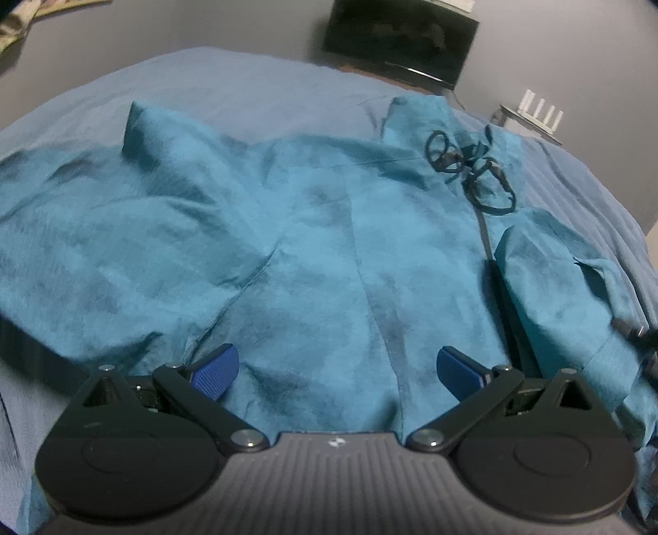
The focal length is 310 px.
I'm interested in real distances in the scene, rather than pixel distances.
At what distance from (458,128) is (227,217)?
461 mm

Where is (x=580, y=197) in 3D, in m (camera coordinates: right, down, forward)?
(0.687, -0.214, 0.626)

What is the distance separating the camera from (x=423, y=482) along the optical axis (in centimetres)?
4.6

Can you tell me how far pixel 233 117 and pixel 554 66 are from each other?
205.6 cm

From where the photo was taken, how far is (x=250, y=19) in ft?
4.73

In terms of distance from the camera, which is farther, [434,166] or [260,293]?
[434,166]

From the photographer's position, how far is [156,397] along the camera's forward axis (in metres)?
0.08

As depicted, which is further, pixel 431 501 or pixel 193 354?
pixel 193 354

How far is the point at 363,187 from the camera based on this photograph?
355 mm

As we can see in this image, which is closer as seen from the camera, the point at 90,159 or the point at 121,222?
the point at 121,222

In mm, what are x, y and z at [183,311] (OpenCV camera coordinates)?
(-92, 23, 170)

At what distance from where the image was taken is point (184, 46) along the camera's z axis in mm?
1584

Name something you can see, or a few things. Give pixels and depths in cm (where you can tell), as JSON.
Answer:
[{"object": "blue bed", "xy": [255, 78]}, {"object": "black TV", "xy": [401, 39], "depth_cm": 132.3}, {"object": "white router", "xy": [536, 118], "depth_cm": 146.1}, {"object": "large teal garment", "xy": [312, 255], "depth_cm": 26.8}, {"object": "black drawstring", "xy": [472, 168], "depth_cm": 44.7}]

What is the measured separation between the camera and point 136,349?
0.408 feet

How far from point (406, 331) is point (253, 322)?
0.411ft

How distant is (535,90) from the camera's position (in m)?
1.36

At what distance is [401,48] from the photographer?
1.36 metres

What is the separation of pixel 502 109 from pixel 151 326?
2.08 m
